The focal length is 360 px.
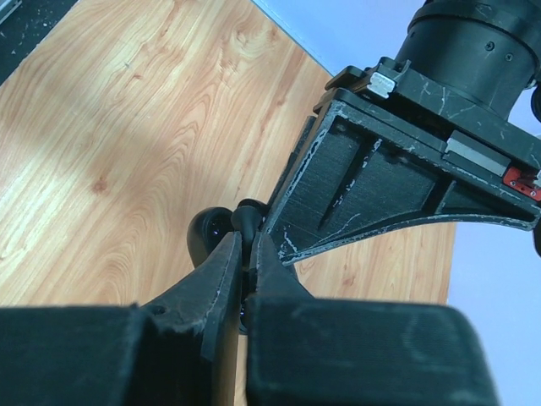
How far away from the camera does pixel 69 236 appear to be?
32.2 cm

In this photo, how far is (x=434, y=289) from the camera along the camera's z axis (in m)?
0.640

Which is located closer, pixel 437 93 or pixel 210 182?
pixel 437 93

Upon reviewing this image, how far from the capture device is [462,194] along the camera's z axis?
157mm

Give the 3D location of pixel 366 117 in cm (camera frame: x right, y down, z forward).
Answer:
(3.7, -3.3, 14.1)

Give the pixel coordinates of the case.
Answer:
(204, 237)

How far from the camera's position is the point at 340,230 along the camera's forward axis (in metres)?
0.164

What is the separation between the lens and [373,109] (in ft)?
0.461

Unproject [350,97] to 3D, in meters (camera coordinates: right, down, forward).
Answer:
(0.031, -0.040, 0.140)

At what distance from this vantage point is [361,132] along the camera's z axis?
0.489 feet

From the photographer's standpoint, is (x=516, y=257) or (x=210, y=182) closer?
(x=210, y=182)

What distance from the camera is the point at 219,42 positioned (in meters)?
0.466

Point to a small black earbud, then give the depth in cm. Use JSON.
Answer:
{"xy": [244, 217], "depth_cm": 15.2}

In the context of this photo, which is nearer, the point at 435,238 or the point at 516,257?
the point at 516,257

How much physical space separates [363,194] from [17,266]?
0.293 m

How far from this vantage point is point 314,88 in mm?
557

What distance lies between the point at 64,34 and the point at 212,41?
175 millimetres

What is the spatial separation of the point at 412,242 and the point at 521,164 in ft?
1.675

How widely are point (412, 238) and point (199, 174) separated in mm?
404
